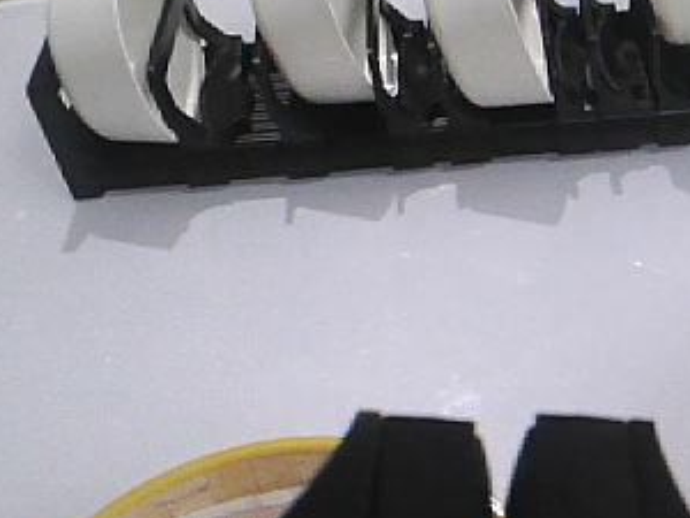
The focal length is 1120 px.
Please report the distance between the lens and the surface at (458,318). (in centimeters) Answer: 56.8 cm, roughly.
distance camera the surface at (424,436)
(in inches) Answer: I'd say 4.4 in.
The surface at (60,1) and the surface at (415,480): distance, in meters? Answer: Somewhere around 0.568 m.
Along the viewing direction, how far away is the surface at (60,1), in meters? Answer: Close to 0.626 m.
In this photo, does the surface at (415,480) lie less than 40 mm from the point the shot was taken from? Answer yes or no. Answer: No
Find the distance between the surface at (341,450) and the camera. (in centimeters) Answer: Estimated at 10.6 cm.
